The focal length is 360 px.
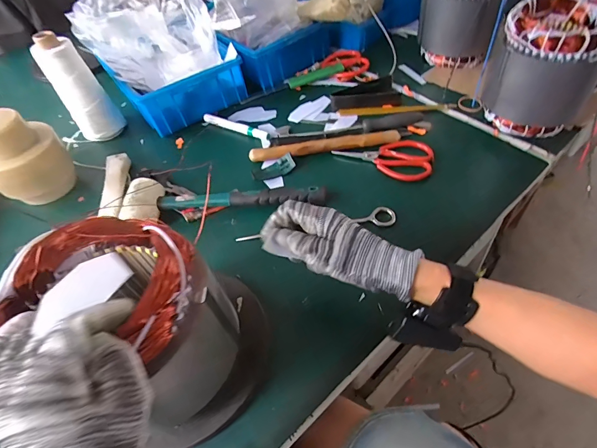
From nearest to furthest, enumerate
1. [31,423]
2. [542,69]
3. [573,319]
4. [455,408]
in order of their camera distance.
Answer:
[31,423] → [573,319] → [542,69] → [455,408]

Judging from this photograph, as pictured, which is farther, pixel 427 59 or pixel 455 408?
pixel 455 408

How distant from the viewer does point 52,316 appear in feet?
0.772

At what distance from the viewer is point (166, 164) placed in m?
0.651

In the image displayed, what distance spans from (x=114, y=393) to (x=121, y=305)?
0.190ft

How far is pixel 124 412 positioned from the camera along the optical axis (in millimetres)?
216

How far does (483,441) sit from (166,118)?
3.696 ft

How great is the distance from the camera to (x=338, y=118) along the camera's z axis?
2.119 ft

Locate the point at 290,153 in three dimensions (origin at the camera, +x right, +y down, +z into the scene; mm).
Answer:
(-10, -114, 587)

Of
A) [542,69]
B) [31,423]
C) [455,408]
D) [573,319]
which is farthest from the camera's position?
[455,408]

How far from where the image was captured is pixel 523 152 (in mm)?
536

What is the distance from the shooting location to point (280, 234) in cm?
35.3

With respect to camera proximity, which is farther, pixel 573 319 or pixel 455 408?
pixel 455 408

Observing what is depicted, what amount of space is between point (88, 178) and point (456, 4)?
714 millimetres

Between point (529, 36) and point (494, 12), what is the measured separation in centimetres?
17.1

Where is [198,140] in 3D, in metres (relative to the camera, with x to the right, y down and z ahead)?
(-0.176, -0.152, 0.671)

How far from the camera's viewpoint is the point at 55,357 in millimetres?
213

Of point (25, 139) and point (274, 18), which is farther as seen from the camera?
point (274, 18)

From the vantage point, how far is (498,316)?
0.979ft

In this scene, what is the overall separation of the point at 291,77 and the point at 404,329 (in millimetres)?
594

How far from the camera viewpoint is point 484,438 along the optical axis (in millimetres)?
942

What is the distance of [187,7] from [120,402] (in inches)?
27.77

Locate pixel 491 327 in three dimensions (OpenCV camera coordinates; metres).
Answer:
(0.176, 0.094, 0.307)
